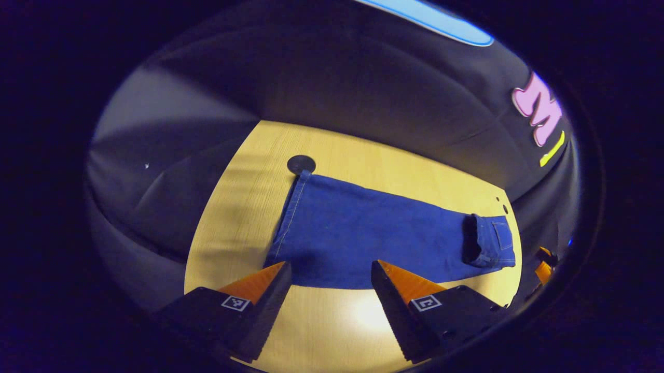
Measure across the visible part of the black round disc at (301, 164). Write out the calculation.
Real size ≈ 5.3 cm
Edge pixels: (287, 167), (315, 162)
Size in the image = √((315 − 287)² + (167 − 162)²) = 28 px
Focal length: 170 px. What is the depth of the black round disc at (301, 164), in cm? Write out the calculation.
Depth = focal length × real size / size in the image = 170 × 5.3 / 28 = 32.2 cm
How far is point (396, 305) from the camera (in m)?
0.075
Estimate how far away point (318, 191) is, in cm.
27.8
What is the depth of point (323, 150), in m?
0.331
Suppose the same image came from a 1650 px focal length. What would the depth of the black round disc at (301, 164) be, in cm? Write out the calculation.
Depth = focal length × real size / size in the image = 1650 × 5.3 / 28 = 312.3 cm
